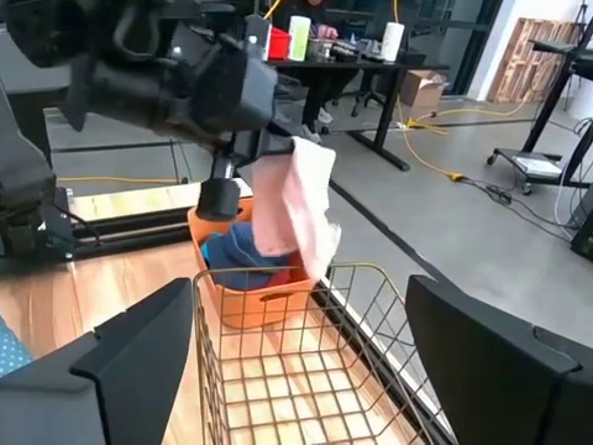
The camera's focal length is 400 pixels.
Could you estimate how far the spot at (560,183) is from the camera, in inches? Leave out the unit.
130.1

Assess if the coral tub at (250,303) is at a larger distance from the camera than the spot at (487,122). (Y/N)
N

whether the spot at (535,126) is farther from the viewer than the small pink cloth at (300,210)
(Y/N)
Y

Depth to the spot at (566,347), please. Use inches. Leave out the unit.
2.7

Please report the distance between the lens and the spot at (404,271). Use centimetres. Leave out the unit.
219.1

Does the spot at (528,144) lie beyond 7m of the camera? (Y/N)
N

